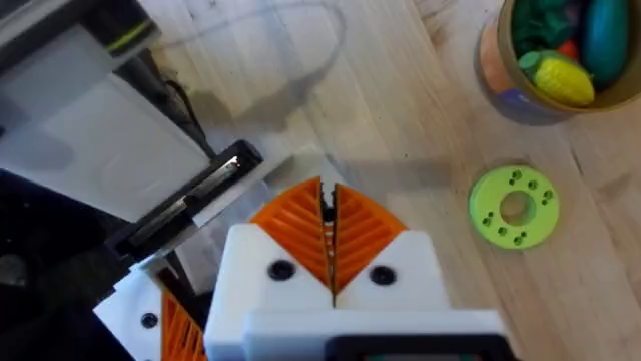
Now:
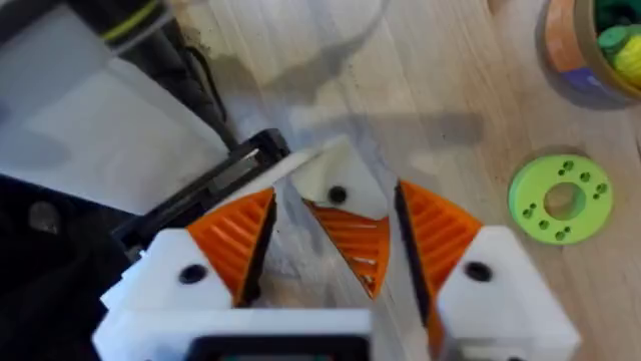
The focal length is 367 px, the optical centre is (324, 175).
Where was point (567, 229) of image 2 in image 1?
[523, 233]
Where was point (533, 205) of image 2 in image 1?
[491, 213]
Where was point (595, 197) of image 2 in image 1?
[543, 202]
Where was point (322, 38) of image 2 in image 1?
[289, 74]
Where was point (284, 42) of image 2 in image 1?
[256, 78]
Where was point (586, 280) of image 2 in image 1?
[547, 282]
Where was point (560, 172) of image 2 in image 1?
[510, 182]
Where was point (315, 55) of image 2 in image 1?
[284, 89]
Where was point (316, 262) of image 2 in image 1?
hidden
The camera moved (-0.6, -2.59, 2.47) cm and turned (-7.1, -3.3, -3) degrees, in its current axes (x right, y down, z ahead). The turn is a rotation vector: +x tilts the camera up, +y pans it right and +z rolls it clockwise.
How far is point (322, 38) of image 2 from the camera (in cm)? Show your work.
Match in image 1: (289, 74)
Lens distortion: small
With the camera's turn undone = (289, 74) rotated by (7.1, 3.3, 3) degrees = (316, 22)
Disparity in y = 22 - 38 = -16 px
Pixels from centre = 22 - 175 = -153 px
Depth = (focal length · move down - pixels from centre · move ahead) / disparity = (367 · (-2.59) - (-153) · 2.47) / (-16) = (-950.53 - (-377.91)) / (-16) = -572.62 / (-16) = 35.8 cm
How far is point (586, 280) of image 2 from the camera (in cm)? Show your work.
Match in image 1: (547, 282)
Lens distortion: small
With the camera's turn undone = (547, 282) rotated by (7.1, 3.3, 3) degrees = (565, 249)
Disparity in y = 249 - 280 = -31 px
Pixels from centre = 249 - 175 = 74 px
Depth = (focal length · move down - pixels from centre · move ahead) / disparity = (367 · (-2.59) - 74 · 2.47) / (-31) = (-950.53 - 182.78) / (-31) = -1133.31 / (-31) = 36.6 cm
